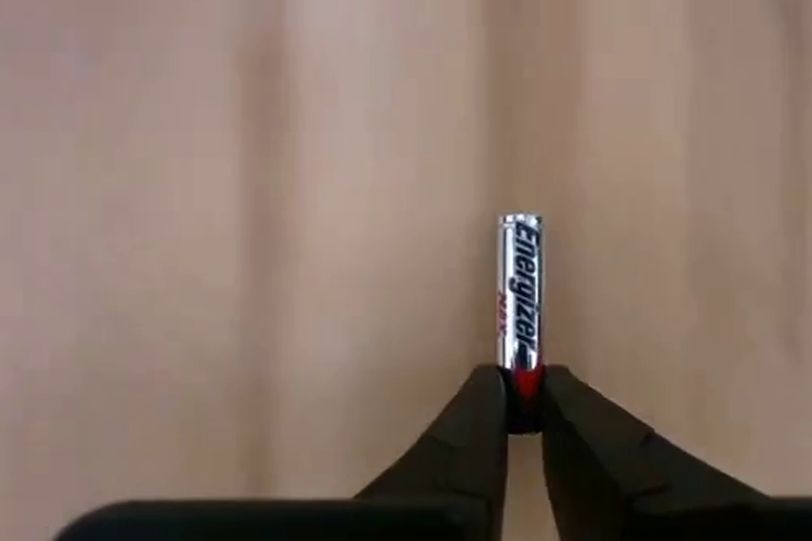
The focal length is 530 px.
In this image, the depth of the silver battery at x=520, y=296 is roughly 90 millimetres.
To aim the arm at the silver battery at x=520, y=296, jog it 2 millimetres to the left and 25 millimetres up.
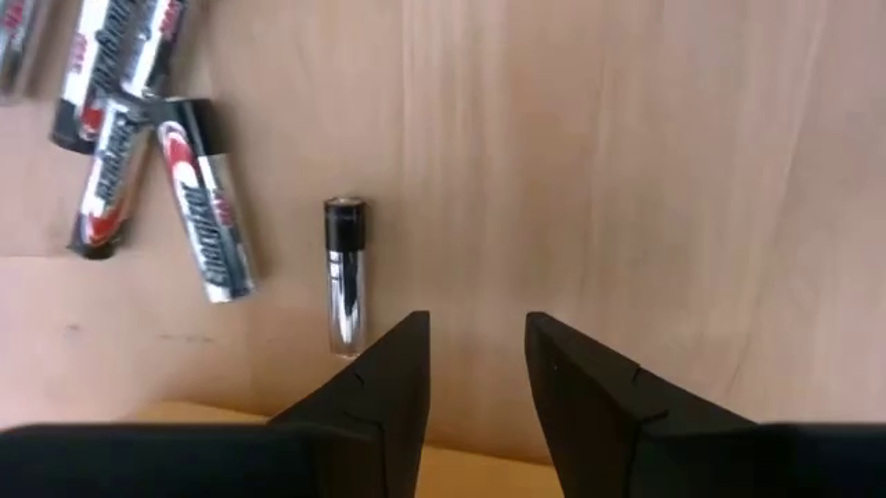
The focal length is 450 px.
In this image, the depth of the batteries at x=205, y=208 is roughly 105 millimetres.
To aim the arm at the batteries at x=205, y=208, jog it 67 millimetres to the left and 30 millimetres up.
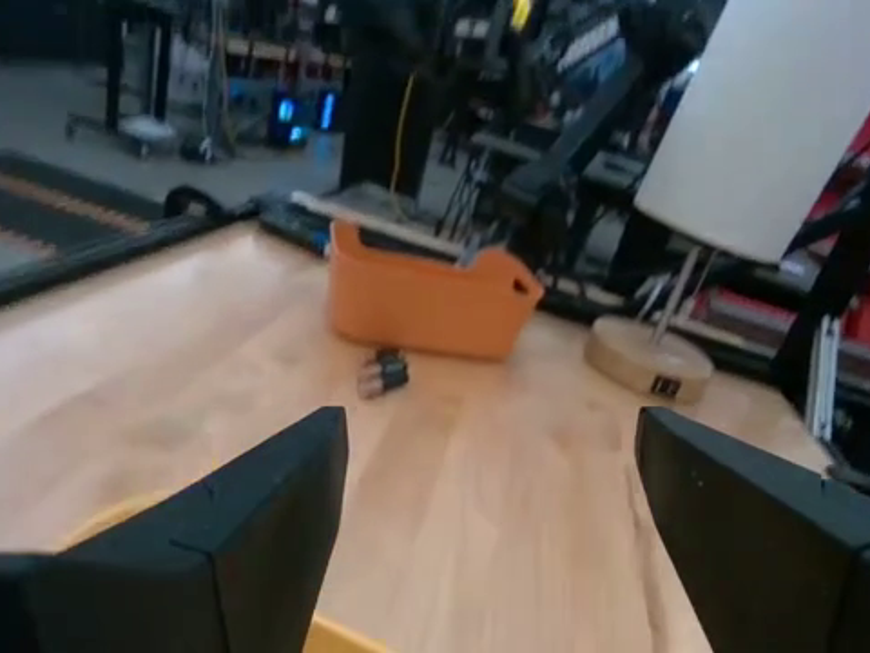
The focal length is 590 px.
In this image, the depth of the batteries at x=385, y=370 is roughly 477 millimetres.
